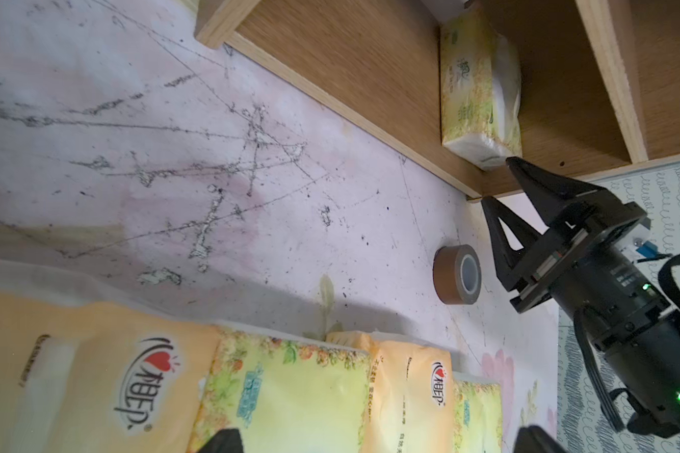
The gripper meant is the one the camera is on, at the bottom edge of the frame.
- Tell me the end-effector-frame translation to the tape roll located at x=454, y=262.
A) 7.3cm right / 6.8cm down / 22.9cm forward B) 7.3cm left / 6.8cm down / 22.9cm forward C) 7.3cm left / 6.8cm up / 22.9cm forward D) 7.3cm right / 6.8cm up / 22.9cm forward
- A) 7.3cm right / 6.8cm down / 22.9cm forward
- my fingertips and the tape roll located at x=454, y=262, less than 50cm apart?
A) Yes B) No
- A) Yes
